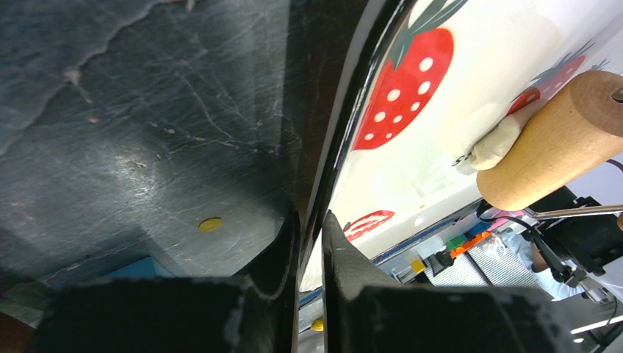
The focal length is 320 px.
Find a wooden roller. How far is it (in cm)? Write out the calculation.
Position in the image: (569, 139)
Edge pixels: (538, 112), (577, 177)
Size in pixels = sqrt((577 - 538)^2 + (177 - 112)^2) = 76 px
True size: about 4.1 cm
Distance from the camera = focal length * true size / size in pixels = 320 * 4.1 / 76 = 17.3 cm
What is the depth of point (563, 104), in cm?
15.6
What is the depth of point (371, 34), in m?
0.077
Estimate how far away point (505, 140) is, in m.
0.183
